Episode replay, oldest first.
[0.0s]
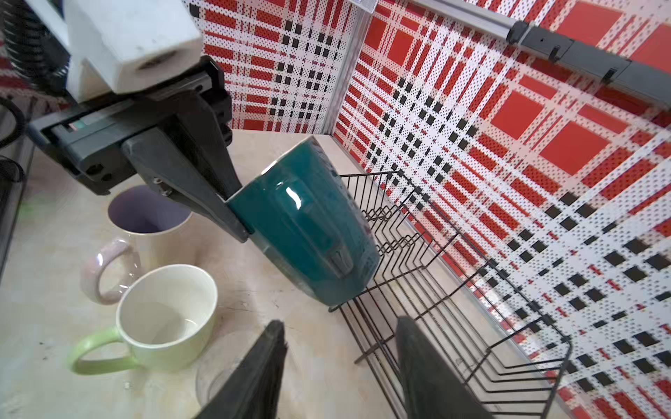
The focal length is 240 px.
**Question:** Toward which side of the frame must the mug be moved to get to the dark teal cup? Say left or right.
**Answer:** right

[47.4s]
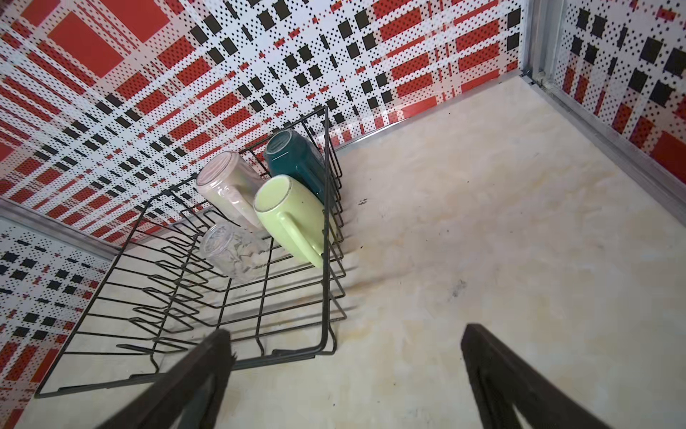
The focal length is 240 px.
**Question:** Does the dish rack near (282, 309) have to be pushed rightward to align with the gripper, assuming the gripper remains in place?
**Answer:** yep

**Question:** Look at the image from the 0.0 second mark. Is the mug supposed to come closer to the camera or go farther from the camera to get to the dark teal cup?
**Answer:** closer

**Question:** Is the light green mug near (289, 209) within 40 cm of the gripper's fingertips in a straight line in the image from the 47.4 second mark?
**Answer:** yep

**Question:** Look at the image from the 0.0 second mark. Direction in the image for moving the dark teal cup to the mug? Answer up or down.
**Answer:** down

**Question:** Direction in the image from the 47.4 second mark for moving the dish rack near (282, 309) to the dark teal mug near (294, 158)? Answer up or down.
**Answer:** up

